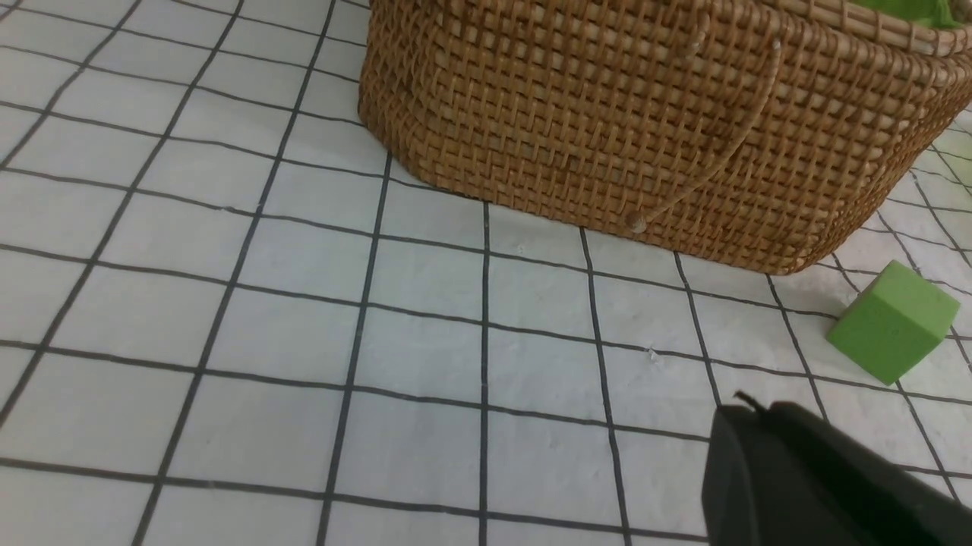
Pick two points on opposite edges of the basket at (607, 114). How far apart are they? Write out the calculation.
True size ≈ 24.5 cm
Edges: (376, 137), (935, 137)
Size in the image = 935 - 376 = 559 px
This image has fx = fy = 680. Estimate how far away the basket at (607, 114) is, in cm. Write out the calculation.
Depth = focal length × true size / size in the image = 680 × 24.5 / 559 = 29.8 cm
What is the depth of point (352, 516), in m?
0.198
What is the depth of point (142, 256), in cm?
24.3
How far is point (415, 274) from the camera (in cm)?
27.0
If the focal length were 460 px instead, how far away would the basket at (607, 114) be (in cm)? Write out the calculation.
Depth = focal length × true size / size in the image = 460 × 24.5 / 559 = 20.2 cm
